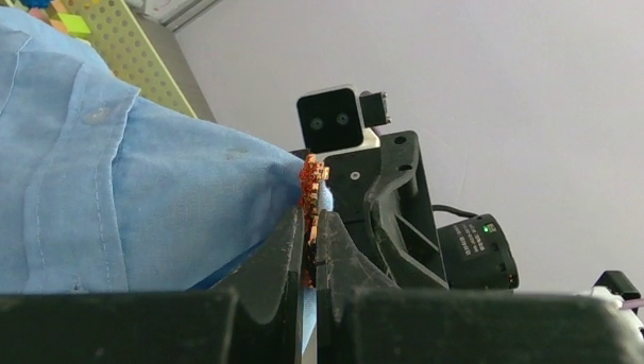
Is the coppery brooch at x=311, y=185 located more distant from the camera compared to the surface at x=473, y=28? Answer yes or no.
no
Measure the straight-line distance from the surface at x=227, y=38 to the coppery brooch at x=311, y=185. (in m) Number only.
0.811
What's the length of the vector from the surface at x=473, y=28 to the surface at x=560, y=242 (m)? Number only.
0.382
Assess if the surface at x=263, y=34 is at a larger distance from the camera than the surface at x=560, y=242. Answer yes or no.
yes
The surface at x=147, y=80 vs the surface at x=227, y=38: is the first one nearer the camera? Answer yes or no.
yes
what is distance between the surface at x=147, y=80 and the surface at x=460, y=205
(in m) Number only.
0.533
